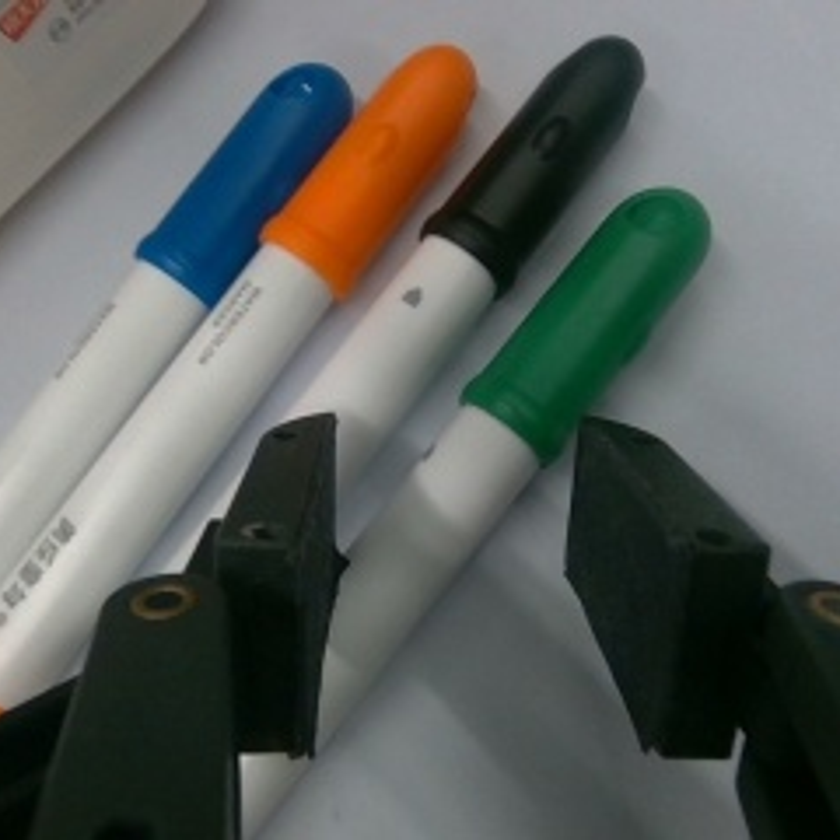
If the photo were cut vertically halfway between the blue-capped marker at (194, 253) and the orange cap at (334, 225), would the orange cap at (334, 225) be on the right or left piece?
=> Right.
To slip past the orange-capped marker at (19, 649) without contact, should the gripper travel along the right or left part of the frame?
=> Right.
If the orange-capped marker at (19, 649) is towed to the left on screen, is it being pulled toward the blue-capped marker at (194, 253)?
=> No.
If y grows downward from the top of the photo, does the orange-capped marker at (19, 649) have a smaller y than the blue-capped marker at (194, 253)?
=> No.
